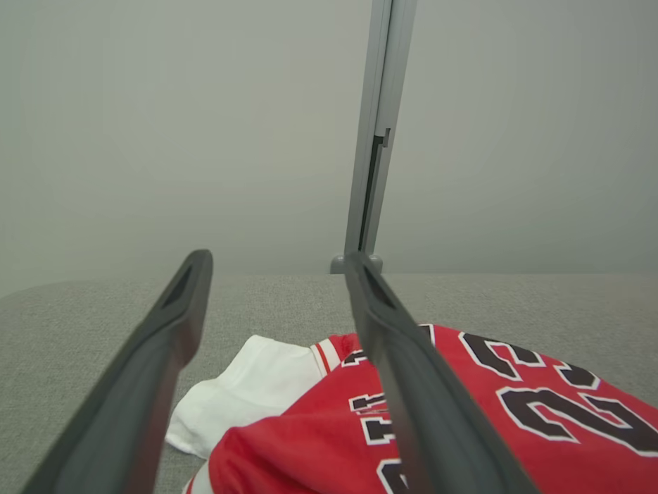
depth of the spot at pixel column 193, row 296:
0.079 metres
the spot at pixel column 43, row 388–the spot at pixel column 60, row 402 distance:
0.026 metres
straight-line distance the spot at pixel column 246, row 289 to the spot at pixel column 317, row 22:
0.438 metres
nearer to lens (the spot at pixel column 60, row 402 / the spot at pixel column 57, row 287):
the spot at pixel column 60, row 402
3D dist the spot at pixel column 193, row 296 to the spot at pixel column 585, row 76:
0.802 metres
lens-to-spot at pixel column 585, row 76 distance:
0.632 metres
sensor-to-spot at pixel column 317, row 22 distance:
0.533 metres
